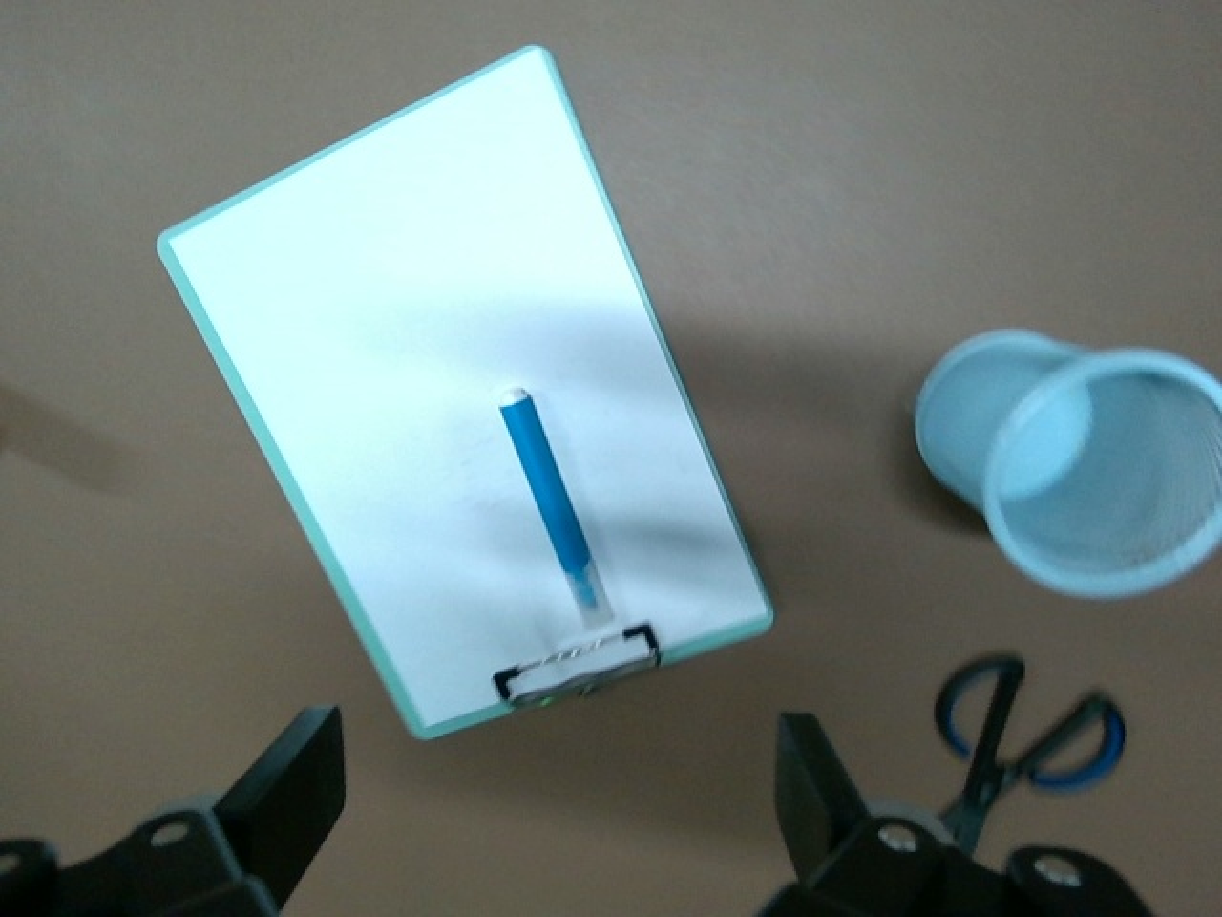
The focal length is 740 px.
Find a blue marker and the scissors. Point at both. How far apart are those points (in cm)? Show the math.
Blue marker: at (520, 411), depth ~ 36.7 cm
Scissors: at (990, 774), depth ~ 40.1 cm
Offset in the image plane ~ 32.0 cm
Depth offset = 40.1 - 36.7 = 3.4 cm
Distance = sqrt(offset in the image plane**2 + depth offset**2) = sqrt(32.0**2 + 3.4**2) = 32.2 cm
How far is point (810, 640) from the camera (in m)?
0.40
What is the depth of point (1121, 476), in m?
0.32
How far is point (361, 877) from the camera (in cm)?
46.8
